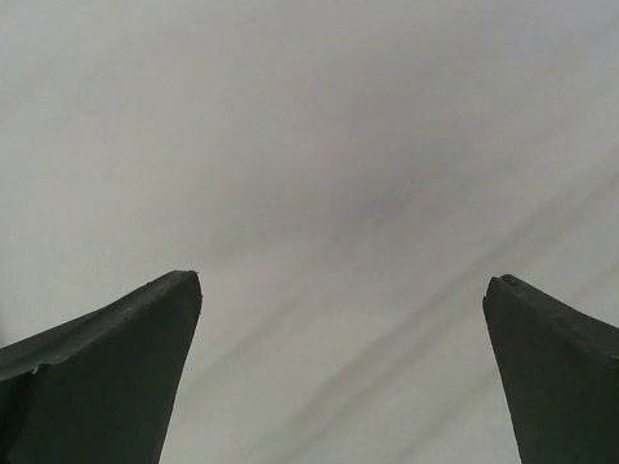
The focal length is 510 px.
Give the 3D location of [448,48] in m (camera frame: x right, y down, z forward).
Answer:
(0.073, -0.097, 0.260)

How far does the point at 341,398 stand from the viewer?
0.757 feet

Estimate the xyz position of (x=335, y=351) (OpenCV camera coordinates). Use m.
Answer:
(0.012, 0.055, 0.235)

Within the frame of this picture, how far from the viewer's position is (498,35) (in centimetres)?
25.8

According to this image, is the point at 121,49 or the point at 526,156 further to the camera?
the point at 121,49

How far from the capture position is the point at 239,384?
238 millimetres

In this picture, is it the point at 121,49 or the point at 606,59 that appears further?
the point at 121,49

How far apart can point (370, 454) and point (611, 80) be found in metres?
0.219

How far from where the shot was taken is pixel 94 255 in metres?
0.260

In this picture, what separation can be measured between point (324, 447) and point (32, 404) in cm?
17.4

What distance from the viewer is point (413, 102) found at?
0.841ft

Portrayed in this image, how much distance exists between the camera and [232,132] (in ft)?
0.872

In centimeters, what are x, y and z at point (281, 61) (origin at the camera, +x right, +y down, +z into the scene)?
(-1.5, -9.1, 27.1)

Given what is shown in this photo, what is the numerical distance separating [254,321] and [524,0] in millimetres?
219

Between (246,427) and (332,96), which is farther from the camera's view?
(332,96)

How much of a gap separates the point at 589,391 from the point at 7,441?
0.090 meters

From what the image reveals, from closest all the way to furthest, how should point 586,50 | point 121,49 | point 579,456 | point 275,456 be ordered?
point 579,456
point 275,456
point 586,50
point 121,49

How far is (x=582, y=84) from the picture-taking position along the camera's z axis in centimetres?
24.7

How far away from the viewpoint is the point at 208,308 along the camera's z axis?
247mm

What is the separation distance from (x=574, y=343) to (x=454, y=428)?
0.148 meters

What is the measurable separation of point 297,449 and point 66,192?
0.566 ft

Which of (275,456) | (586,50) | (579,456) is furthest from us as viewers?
(586,50)

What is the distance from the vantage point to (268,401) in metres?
0.235
